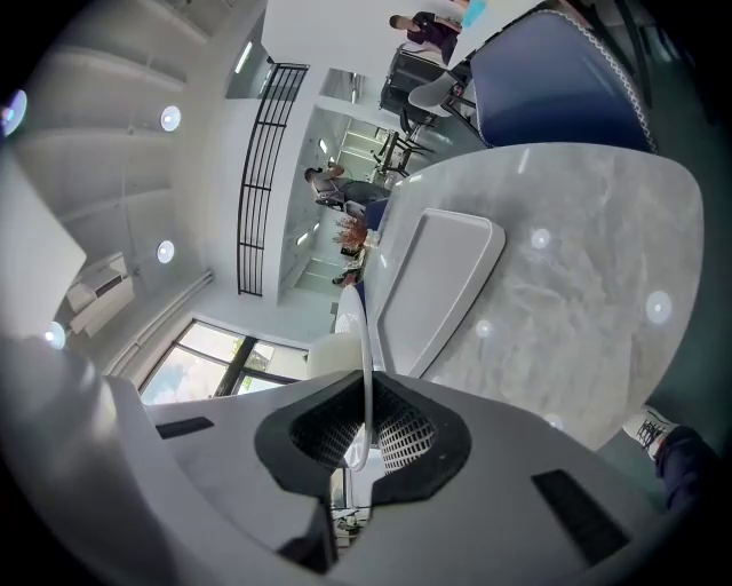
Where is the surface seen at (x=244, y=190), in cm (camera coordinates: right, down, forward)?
(-305.1, -237.9, 334.8)

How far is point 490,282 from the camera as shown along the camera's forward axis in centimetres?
22.2

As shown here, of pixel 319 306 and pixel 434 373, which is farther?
pixel 319 306

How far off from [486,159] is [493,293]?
267mm

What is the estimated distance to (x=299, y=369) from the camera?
377.8 cm

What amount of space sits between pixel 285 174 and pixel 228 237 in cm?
231.0

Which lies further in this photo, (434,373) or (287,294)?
(287,294)

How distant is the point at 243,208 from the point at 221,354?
364.4 cm

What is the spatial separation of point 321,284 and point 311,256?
1.342m

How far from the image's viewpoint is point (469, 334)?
23.6 centimetres

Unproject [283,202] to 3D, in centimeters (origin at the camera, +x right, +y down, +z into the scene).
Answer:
(-207.2, -207.0, 366.2)

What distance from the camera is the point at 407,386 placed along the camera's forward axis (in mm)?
87

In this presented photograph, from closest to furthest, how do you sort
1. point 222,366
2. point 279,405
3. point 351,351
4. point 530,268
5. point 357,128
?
point 279,405
point 351,351
point 530,268
point 222,366
point 357,128

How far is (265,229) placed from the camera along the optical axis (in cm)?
393.3

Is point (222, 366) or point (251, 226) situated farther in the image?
point (251, 226)

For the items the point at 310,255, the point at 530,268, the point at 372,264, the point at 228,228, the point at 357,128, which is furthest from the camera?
the point at 310,255

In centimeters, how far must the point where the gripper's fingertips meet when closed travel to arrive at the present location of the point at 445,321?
19.5

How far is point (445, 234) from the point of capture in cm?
33.6

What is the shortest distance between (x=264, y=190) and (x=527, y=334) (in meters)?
4.877

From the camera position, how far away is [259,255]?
4.260m

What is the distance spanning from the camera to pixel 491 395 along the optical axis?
0.169 meters

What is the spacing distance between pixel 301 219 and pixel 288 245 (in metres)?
0.922

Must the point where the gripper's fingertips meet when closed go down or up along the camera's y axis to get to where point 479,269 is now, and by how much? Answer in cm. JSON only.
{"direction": "up", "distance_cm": 7.9}

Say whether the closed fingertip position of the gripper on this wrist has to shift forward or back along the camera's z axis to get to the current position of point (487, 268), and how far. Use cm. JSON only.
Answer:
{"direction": "forward", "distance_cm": 11.0}

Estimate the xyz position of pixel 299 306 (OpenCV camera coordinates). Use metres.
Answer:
(-2.225, 0.579, 5.245)

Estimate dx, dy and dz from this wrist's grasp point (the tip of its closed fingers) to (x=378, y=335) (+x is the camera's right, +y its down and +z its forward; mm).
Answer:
(34, 95, 414)

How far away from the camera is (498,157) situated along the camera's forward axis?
22.3cm
